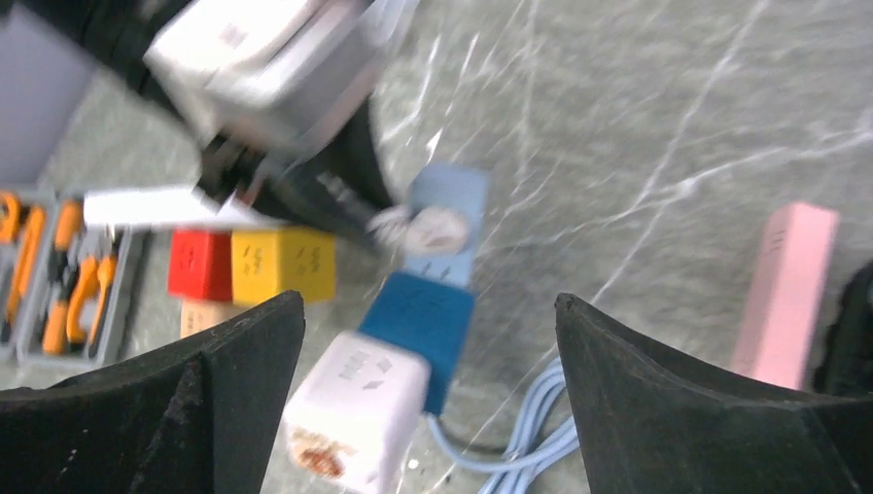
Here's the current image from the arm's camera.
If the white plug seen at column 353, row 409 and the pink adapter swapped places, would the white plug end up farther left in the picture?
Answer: no
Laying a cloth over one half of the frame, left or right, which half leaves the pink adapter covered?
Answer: right
